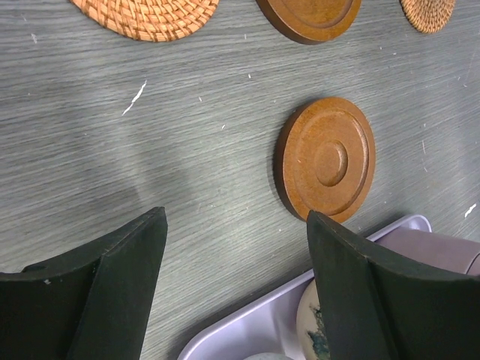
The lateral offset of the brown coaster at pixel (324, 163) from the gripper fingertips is 73 mm right.
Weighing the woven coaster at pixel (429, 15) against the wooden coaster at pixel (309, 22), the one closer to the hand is the wooden coaster.
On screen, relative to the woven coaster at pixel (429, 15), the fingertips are lower.
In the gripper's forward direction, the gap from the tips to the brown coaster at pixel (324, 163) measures 89 mm.
